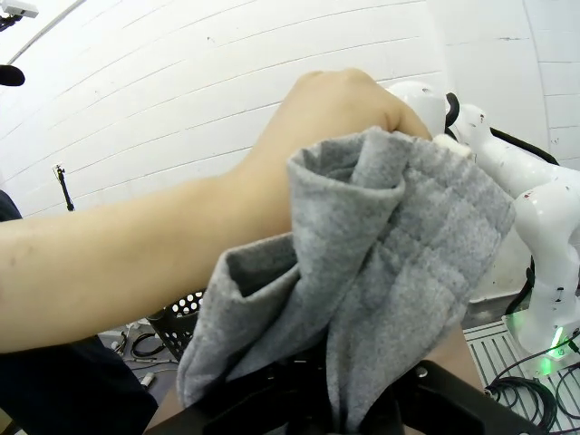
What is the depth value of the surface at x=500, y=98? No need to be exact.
1.3m
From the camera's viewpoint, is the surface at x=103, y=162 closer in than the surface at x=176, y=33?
Nope
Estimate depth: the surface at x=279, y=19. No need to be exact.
1.4m
